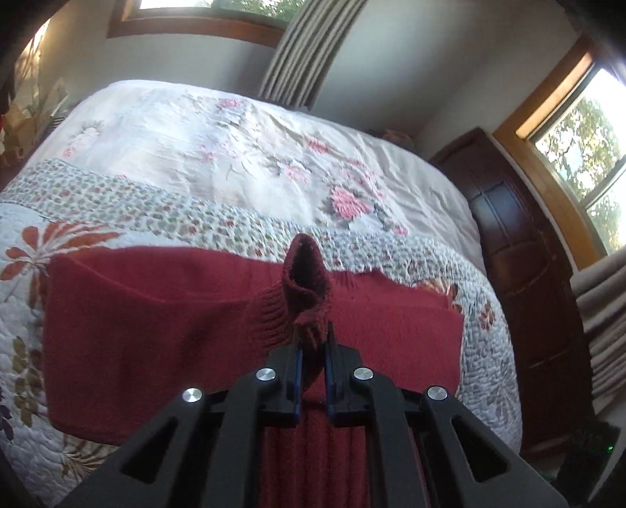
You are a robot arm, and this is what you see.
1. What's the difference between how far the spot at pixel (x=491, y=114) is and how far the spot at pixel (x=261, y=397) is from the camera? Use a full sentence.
Depth-wise, the spot at pixel (x=491, y=114) exceeds the spot at pixel (x=261, y=397) by 93.0 cm.
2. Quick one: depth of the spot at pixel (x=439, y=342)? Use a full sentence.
The estimated depth of the spot at pixel (x=439, y=342) from the camera is 30.5 cm.
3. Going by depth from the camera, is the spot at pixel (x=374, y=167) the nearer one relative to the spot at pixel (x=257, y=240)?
no
